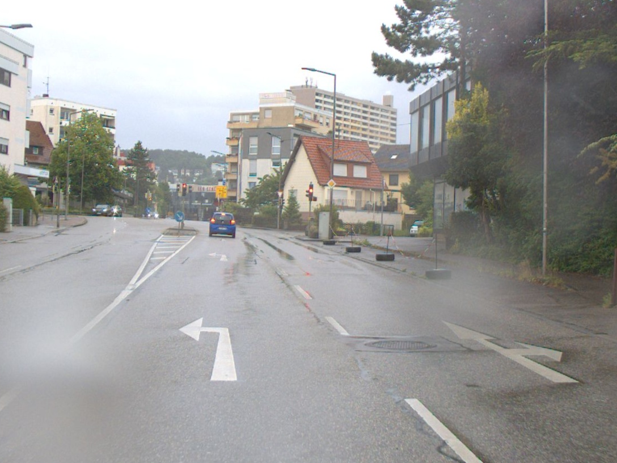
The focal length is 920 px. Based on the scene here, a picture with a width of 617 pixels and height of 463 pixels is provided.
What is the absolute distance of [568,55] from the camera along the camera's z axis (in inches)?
852

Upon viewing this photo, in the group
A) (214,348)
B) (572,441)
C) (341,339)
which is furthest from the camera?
(341,339)

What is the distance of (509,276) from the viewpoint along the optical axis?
73.8ft

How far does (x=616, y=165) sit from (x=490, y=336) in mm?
9757

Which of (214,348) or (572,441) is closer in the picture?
(572,441)

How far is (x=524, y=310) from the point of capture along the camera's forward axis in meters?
14.7

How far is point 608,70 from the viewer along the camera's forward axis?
20197 mm

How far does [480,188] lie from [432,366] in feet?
85.9

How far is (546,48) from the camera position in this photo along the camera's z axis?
65.5 feet

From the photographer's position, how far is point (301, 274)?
873 inches

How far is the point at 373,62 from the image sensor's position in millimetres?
37339

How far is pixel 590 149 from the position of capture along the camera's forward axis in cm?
2064

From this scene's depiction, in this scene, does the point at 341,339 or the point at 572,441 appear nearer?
the point at 572,441

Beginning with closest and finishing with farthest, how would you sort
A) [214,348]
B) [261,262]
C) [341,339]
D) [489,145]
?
[214,348] < [341,339] < [261,262] < [489,145]

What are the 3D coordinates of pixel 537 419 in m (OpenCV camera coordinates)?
(1.73, 1.35, 7.01)

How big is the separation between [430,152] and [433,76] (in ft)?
28.9

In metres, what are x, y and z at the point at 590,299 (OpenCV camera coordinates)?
(4.98, 1.15, 16.44)

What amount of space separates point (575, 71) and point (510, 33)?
1912 mm

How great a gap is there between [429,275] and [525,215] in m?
9.33

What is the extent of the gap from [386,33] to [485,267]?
1175 centimetres

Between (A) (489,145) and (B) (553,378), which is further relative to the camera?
(A) (489,145)

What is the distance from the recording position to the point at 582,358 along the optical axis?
32.3 ft

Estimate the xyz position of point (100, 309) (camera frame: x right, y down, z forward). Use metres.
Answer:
(-3.11, 1.11, 13.60)
